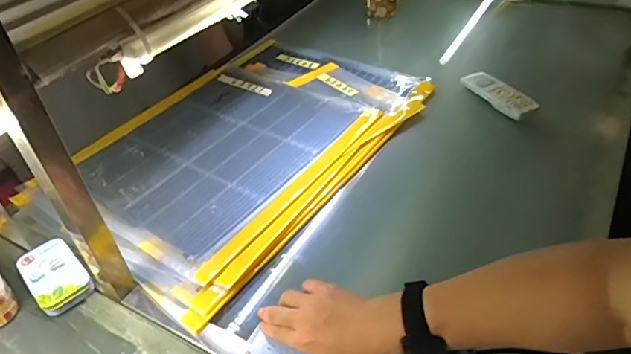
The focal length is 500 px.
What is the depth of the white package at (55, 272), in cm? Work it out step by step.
Opposite edges: (37, 246), (73, 306)
True size: about 8.9 cm
Apparent size = sqrt((73 - 37)^2 + (306 - 246)^2) = 70 px
Depth = focal length * true size / apparent size = 500 * 8.9 / 70 = 63.6 cm
